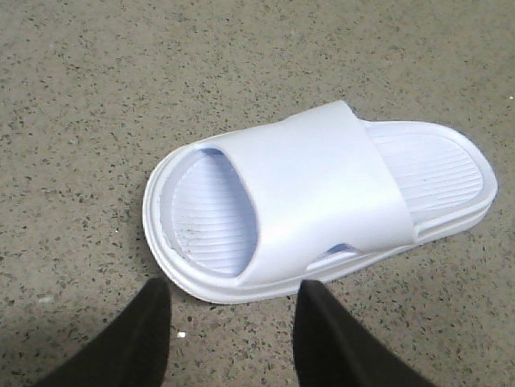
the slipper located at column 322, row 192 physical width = 91 millimeters
